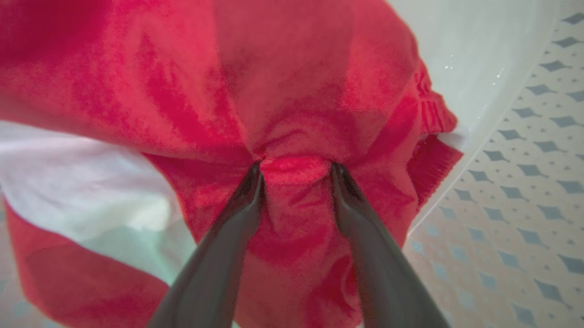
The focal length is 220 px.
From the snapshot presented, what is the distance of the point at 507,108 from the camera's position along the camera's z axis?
0.387 feet

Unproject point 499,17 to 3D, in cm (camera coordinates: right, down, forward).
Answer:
(10.7, -7.3, 10.9)

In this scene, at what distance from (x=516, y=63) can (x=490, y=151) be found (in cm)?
4.9

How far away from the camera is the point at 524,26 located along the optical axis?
10.7cm

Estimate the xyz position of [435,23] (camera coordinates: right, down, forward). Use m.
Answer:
(0.072, -0.068, 0.110)

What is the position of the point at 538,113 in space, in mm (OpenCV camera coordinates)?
(121, -22, 104)

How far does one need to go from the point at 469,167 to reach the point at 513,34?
7.4cm

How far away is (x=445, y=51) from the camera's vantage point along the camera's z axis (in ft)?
0.377

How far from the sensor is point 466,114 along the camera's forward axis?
125mm

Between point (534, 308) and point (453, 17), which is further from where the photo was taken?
point (453, 17)

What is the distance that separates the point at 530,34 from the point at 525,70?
1.8 centimetres

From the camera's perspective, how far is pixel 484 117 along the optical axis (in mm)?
123

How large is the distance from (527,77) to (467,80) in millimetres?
28

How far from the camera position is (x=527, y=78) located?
111 mm

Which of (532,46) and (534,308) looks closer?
(534,308)

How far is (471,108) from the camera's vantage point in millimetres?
124

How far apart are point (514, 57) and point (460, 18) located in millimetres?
37

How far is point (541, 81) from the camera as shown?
0.349 feet

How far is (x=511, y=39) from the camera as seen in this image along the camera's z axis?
11.1cm

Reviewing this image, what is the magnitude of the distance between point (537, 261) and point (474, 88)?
89 millimetres
